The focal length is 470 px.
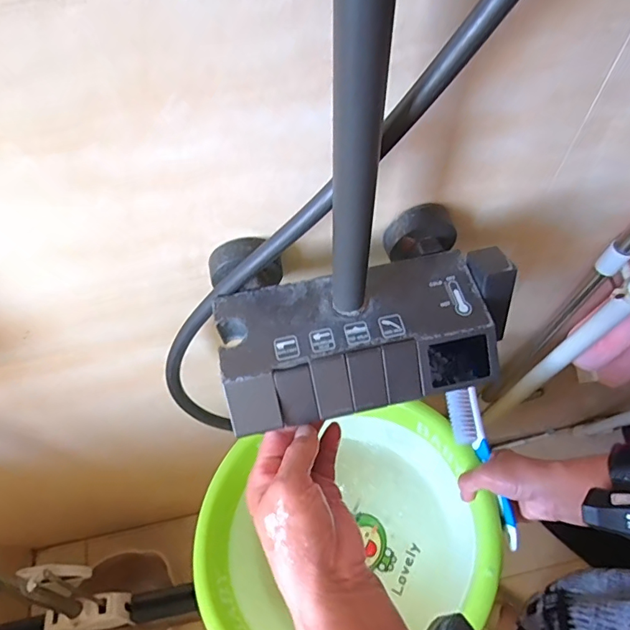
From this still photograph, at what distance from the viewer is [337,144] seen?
23.3 centimetres

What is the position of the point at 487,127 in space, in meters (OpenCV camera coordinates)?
(0.122, -0.133, 0.333)

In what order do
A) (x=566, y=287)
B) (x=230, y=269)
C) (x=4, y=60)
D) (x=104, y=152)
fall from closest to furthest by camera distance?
(x=4, y=60) < (x=104, y=152) < (x=230, y=269) < (x=566, y=287)

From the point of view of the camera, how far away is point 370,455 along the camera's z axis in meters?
0.687

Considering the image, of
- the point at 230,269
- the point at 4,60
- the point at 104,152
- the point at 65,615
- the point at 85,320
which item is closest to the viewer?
the point at 4,60

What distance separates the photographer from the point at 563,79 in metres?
0.316

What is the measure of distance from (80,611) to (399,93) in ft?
3.170

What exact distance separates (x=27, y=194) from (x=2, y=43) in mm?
97

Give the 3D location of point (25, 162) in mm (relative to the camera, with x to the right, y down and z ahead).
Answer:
(-170, -89, 276)

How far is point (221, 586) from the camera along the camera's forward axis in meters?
0.560

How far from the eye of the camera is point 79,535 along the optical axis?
1.124 meters

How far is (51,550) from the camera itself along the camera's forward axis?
1.142 metres

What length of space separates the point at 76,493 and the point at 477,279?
90.8cm

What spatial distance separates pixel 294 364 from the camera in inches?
12.99

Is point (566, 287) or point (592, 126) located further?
point (566, 287)

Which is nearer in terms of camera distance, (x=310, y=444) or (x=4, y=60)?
(x=4, y=60)

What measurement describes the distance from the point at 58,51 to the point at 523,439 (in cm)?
134.6

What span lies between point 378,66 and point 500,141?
185 mm

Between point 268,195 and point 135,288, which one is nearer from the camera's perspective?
point 268,195

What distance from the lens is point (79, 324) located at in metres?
0.423

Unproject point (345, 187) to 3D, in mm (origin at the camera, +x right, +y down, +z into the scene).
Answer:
(17, -70, 255)

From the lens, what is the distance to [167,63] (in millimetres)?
244

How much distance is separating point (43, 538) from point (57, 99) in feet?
3.833
